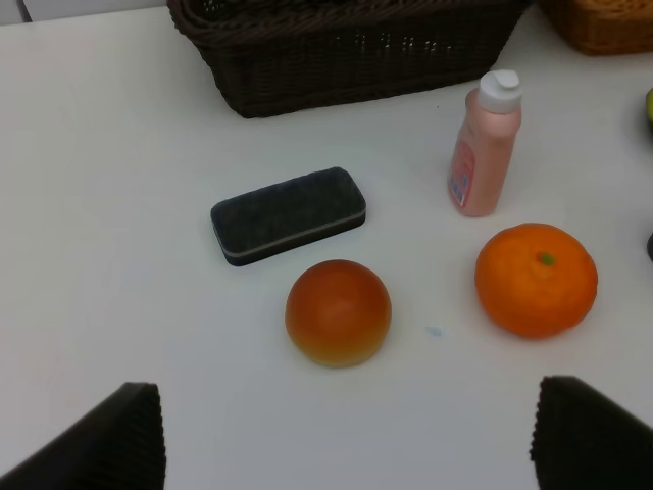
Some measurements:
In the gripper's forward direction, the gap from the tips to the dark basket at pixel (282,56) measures thirty-seven centimetres.
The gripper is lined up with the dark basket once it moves four centimetres to the left and three centimetres up.
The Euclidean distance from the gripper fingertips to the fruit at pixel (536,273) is twenty-five centimetres.
